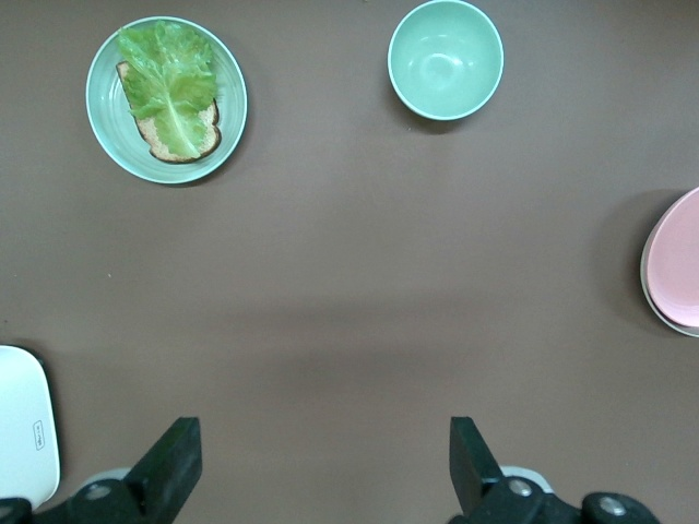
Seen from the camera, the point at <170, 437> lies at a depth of 133 millimetres.
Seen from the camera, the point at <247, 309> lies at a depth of 579 millimetres.
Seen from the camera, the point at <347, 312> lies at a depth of 578 millimetres.
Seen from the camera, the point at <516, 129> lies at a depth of 548 millimetres.
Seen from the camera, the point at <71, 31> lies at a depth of 535 millimetres.
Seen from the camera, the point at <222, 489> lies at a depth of 613 millimetres.
